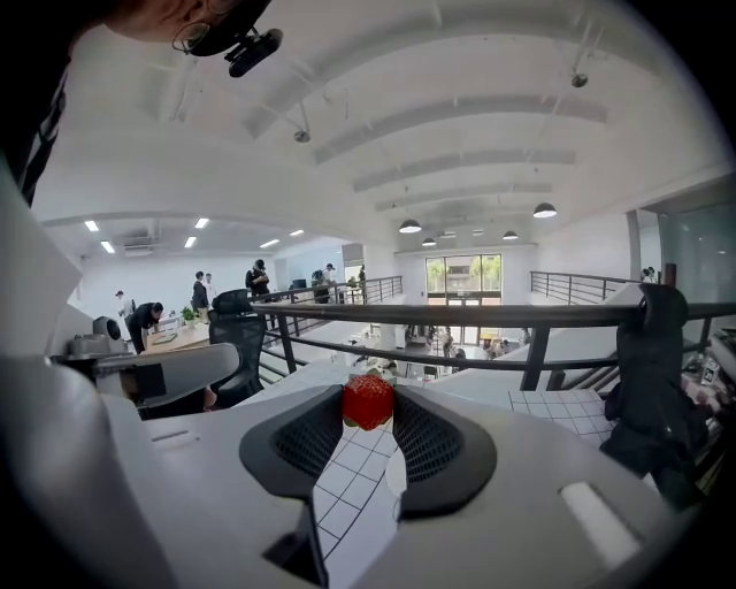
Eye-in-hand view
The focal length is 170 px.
If you stretched a string from the spot at pixel (399, 181) straight to the small red strawberry at (369, 399), how long would it be (m)? Format: JSON
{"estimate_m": 4.88}

